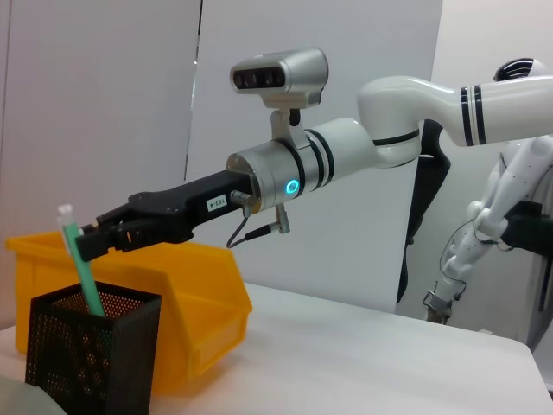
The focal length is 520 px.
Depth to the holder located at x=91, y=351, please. Roughly 37.8 cm
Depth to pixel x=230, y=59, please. Roughly 90.0 cm
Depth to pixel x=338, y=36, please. Roughly 84.9 cm
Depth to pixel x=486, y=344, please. Roughly 75.3 cm
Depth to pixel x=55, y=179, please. Roughly 65.2 cm
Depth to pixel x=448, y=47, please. Roughly 240.1 cm
